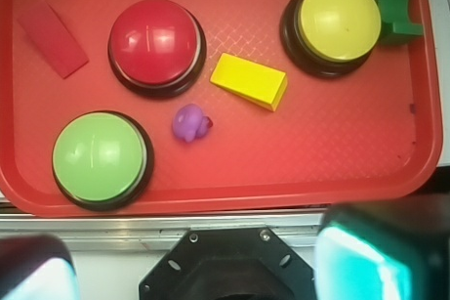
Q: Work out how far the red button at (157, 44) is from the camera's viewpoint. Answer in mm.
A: 257 millimeters
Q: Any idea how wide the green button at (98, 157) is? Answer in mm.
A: 78 millimeters
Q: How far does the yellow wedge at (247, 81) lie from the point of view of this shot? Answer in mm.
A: 281 millimeters
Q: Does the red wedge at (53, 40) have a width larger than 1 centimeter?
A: Yes
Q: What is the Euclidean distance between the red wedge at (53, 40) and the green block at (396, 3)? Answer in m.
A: 0.322 meters
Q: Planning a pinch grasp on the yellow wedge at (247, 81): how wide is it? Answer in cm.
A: 3.2 centimeters
